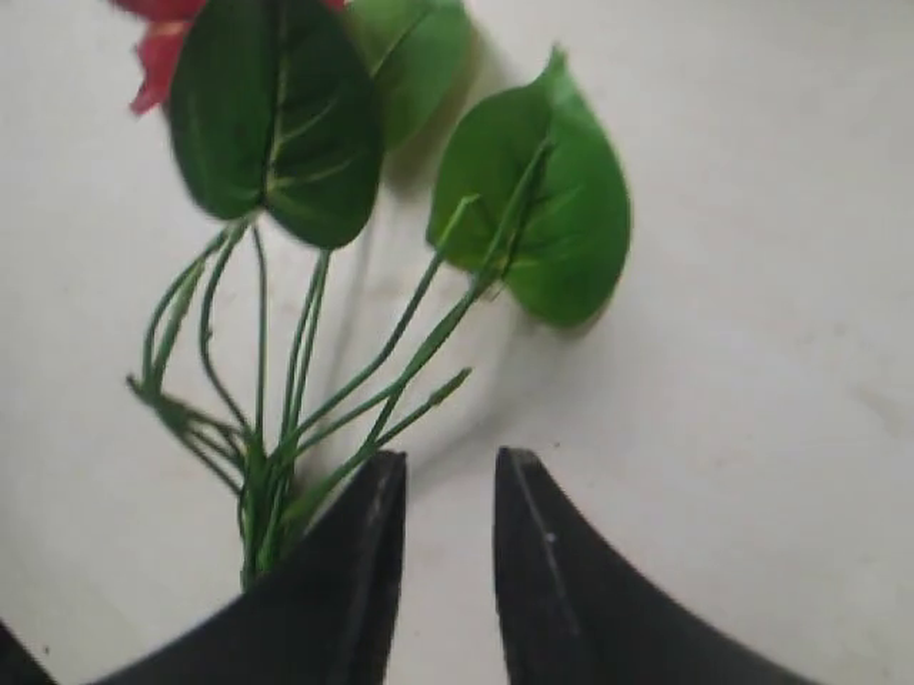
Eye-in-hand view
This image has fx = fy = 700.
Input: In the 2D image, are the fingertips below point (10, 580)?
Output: No.
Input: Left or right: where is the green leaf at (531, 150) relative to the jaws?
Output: Going by the photo, right.
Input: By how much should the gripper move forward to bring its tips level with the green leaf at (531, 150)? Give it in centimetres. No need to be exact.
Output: 16 cm forward.
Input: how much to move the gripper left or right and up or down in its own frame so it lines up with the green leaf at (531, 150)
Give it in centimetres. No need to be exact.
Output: It's 3 cm right and 4 cm up.
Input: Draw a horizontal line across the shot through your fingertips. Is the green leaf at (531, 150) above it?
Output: Yes.
